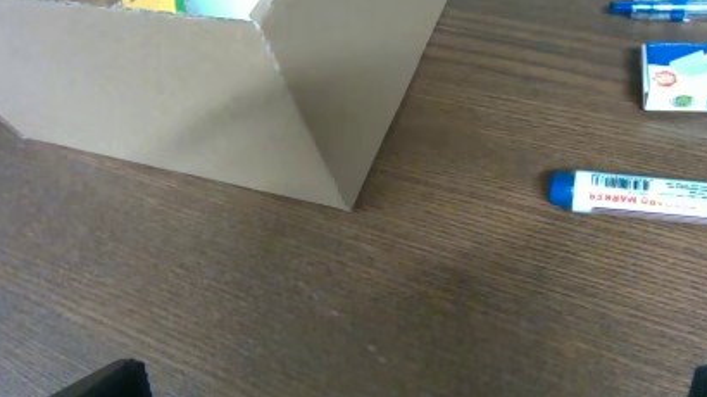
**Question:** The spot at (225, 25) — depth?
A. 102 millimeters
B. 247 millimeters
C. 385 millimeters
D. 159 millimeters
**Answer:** D

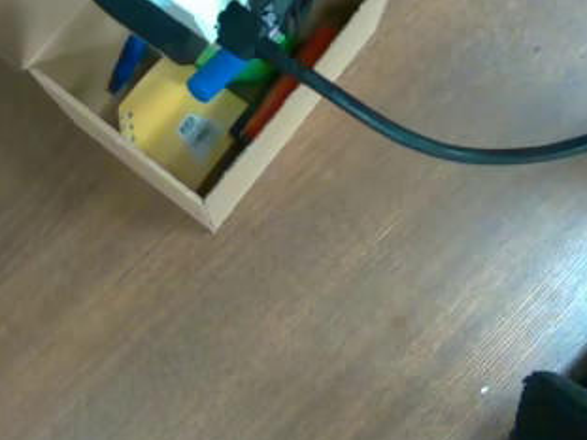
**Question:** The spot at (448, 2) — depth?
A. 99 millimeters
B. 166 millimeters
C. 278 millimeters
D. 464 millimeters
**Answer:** D

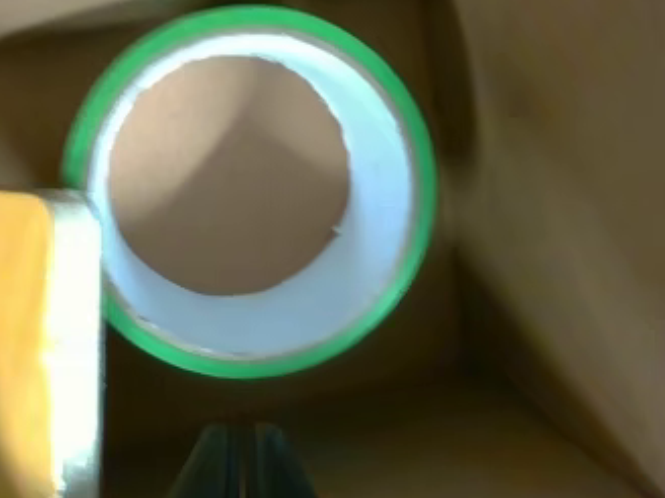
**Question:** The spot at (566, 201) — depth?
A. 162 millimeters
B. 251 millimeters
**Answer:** A

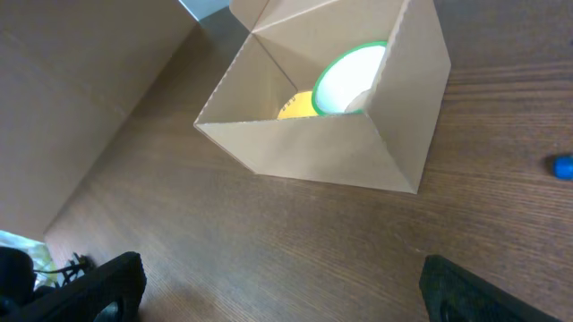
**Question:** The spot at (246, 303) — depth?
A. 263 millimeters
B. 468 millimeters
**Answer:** A

